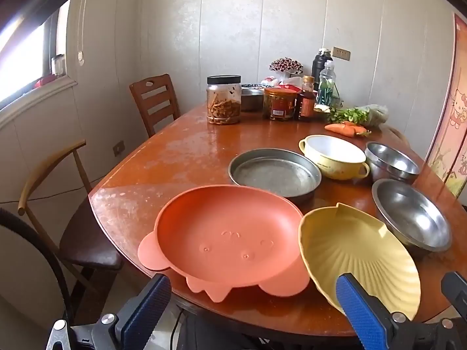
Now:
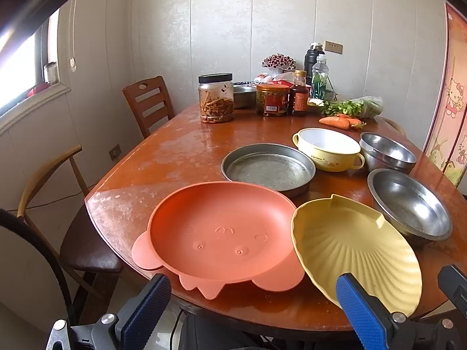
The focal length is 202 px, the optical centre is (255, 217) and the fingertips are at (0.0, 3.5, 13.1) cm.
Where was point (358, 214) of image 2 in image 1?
[362, 224]
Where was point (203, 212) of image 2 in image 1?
[209, 215]
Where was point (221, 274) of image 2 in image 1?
[228, 277]
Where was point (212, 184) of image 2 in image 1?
[219, 187]
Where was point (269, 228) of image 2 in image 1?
[275, 234]
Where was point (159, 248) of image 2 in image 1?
[166, 249]
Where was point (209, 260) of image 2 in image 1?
[215, 263]
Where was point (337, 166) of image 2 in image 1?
[342, 174]
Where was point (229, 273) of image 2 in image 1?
[236, 277]
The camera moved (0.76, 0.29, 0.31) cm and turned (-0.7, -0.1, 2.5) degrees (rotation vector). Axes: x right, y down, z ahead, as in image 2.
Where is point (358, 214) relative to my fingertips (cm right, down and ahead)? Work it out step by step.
Match in image 1: (362, 224)
Lens distortion: too large to triangulate
Depth ≈ 21.6 cm
Right of the camera ≈ 12.2 cm
Down from the camera ≈ -0.3 cm
From the fingertips = (right, down, depth) − fingertips = (12.2, -0.3, 21.6) − (0.0, 3.5, 13.1) = (12.2, -3.8, 8.5) cm
Would closing now pinch that exact spot? no
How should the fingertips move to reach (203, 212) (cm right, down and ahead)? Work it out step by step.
Match in image 1: (209, 215)
Lens distortion: small
Corrected for the turn = (209, 215) rotated by (0.7, 0.1, -2.5) degrees = (209, 215)
Shift in x = 209 − 203 = 6 px, too small to triangulate
Depth ≈ 23.2 cm
Right of the camera = (x − centre x) × depth ÷ focal length = (203 − 255) × 23.2 ÷ 202 = -6.0 cm
Down from the camera = (y − centre y) × depth ÷ focal length = (212 − 217) × 23.2 ÷ 202 = -0.6 cm
From the fingertips = (right, down, depth) − fingertips = (-6.0, -0.6, 23.2) − (0.0, 3.5, 13.1) = (-6.0, -4.1, 10.1) cm
Would closing now pinch that exact spot? no
